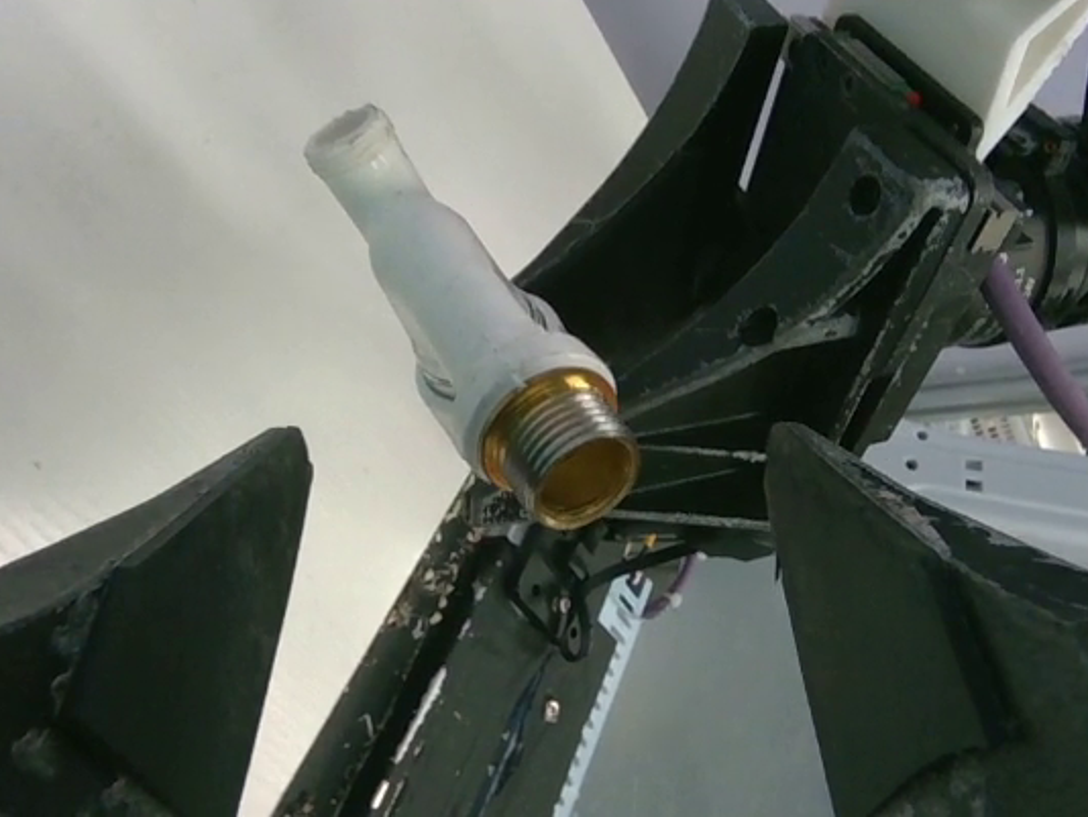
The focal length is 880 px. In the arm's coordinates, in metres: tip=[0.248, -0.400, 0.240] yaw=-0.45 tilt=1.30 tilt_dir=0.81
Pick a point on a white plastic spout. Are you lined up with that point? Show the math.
White plastic spout: pixel (516, 388)
Where the gripper would land if lowered vertically: (534, 441)
Error right in the picture ≈ -0.014 m
Error up in the picture ≈ 0.006 m
Picture right, in the arm's axes = (cos(yaw), sin(yaw)) = (cos(-0.45), sin(-0.45)) = (0.900, -0.435)
Picture up, in the arm's axes = (-sin(yaw), cos(yaw)) = (0.435, 0.900)
Move = error right · picture right + error up · picture up = -0.014 · (0.900, -0.435) + 0.006 · (0.435, 0.900) = (-0.010, 0.011) m
New position = tip + move = (0.248, -0.400) + (-0.010, 0.011) = (0.238, -0.389) m
Distance to move = √((-0.010)² + 0.011²) = 0.015 m
Lined up (within 0.02 m)? 0.015 < 0.02, so yes
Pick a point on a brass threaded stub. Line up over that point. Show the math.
Brass threaded stub: pixel (559, 449)
Where the gripper would land if lowered vertically: (534, 441)
Error right in the picture ≈ -0.013 m (measured parallel to the ground, though from here the point appears right of the landing spot)
Error up in the picture ≈ -0.004 m
Picture right, in the arm's axes = (cos(yaw), sin(yaw)) = (cos(-0.45), sin(-0.45)) = (0.900, -0.435)
Picture up, in the arm's axes = (-sin(yaw), cos(yaw)) = (0.435, 0.900)
Move = error right · picture right + error up · picture up = -0.013 · (0.900, -0.435) + (-0.004) · (0.435, 0.900) = (-0.013, 0.002) m
New position = tip + move = (0.248, -0.400) + (-0.013, 0.002) = (0.235, -0.398) m
Distance to move = √((-0.013)² + 0.002²) = 0.013 m
Lined up before moving (within 0.02 m)? 0.013 < 0.02, so yes
